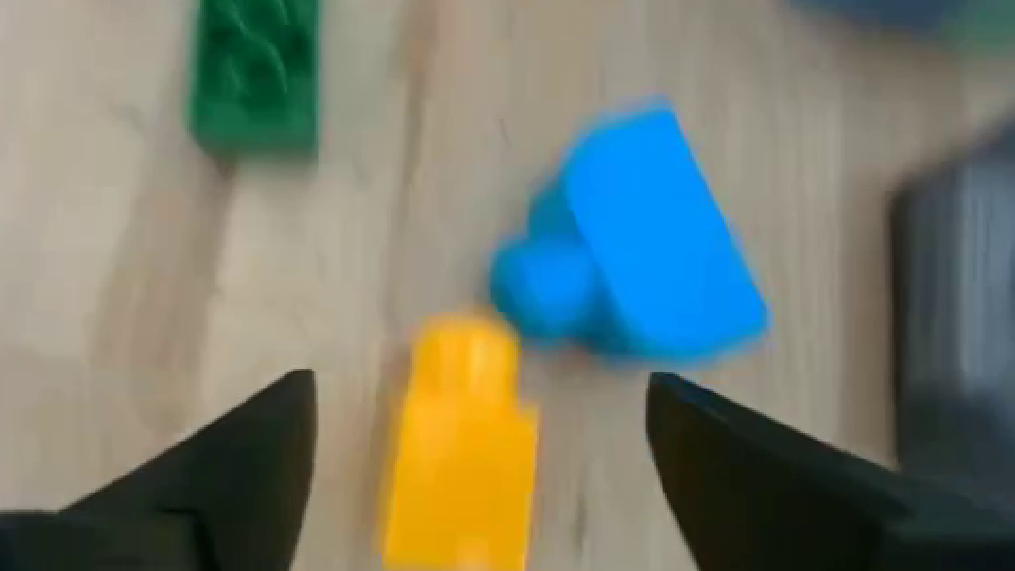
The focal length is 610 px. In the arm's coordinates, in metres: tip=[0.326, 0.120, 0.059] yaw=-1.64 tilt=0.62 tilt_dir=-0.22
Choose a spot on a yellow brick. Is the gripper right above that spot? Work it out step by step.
Yellow brick: at (462, 445)
Spot straight below the gripper: (470, 404)
Offset right in the image ≈ -0.001 m
Offset up in the image ≈ -0.008 m
Image right, in the arm's axes = (cos(yaw), sin(yaw)) = (cos(-1.64), sin(-1.64)) = (-0.069, -0.998)
Image up, in the arm's axes = (-sin(yaw), cos(yaw)) = (0.998, -0.069)
Move = offset right * image right + offset up * image up = -0.001 * (-0.069, -0.998) + (-0.008) * (0.998, -0.069) = (-0.008, 0.002) m
Target = tip + move = (0.326, 0.120) + (-0.008, 0.002) = (0.318, 0.122) m
Length of the move = sqrt((-0.008)^2 + 0.002^2) = 0.008 m
Lined up (within 0.02 m)? 0.008 < 0.02, so yes
